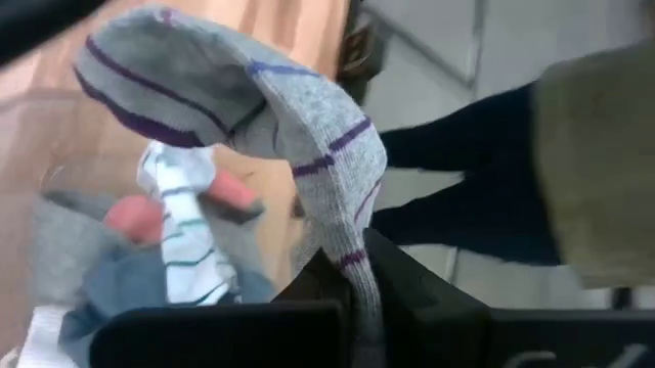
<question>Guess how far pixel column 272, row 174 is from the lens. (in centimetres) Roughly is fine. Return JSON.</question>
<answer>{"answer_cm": 33}</answer>
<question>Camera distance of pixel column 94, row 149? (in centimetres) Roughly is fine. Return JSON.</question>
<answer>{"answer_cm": 24}</answer>
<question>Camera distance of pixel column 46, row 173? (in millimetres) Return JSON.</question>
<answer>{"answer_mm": 226}</answer>
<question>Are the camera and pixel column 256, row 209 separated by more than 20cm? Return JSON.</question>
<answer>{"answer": true}</answer>
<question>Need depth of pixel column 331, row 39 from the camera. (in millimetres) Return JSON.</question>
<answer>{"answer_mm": 390}</answer>
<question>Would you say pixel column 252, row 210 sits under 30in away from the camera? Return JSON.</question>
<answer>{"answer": true}</answer>
